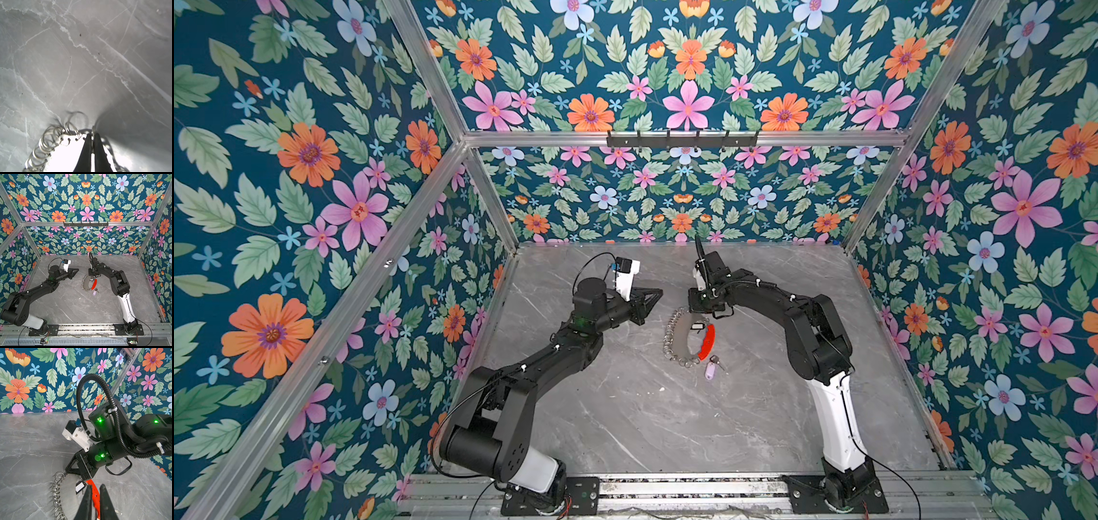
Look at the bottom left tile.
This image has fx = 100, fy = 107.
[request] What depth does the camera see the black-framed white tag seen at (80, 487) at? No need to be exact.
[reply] 12 in
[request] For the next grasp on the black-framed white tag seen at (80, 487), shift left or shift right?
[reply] left
